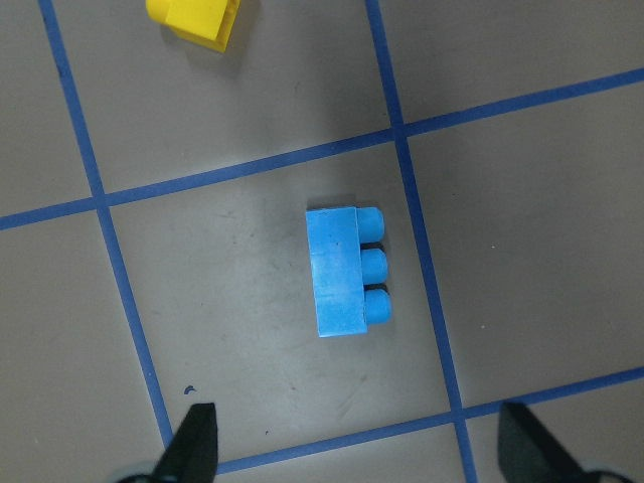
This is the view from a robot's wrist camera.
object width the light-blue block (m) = 0.056
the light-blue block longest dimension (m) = 0.095
